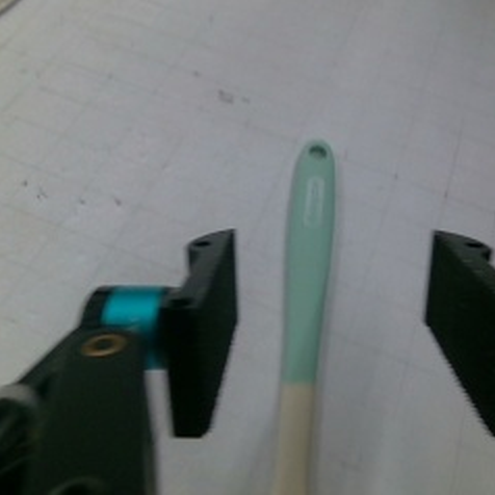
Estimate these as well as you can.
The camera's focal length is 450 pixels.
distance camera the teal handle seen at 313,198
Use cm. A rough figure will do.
20 centimeters
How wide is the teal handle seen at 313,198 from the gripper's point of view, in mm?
17 millimeters
